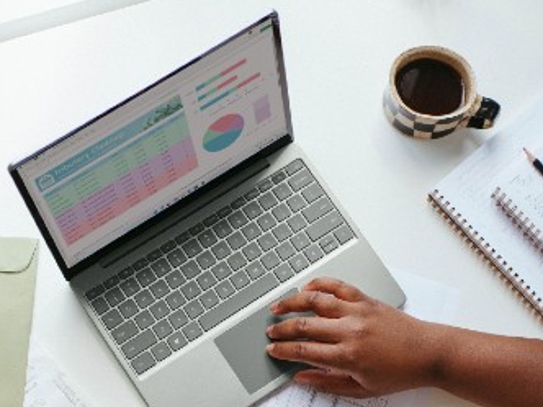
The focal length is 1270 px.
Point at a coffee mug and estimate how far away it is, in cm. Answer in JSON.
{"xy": [435, 93], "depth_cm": 132.6}
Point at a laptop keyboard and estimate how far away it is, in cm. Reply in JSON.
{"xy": [219, 265], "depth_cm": 128.9}
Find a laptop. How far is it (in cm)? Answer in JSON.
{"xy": [197, 228], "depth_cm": 129.6}
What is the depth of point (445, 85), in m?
1.325
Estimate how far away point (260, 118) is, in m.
1.263
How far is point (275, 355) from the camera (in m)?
1.266
